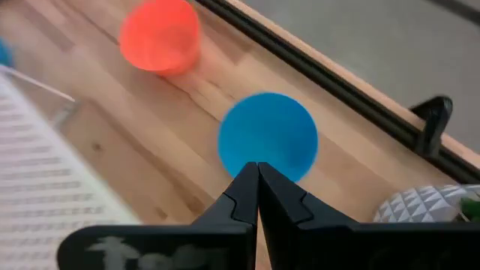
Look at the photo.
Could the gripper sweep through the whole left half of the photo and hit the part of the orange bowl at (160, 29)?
yes

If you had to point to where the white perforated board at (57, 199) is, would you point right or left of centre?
left

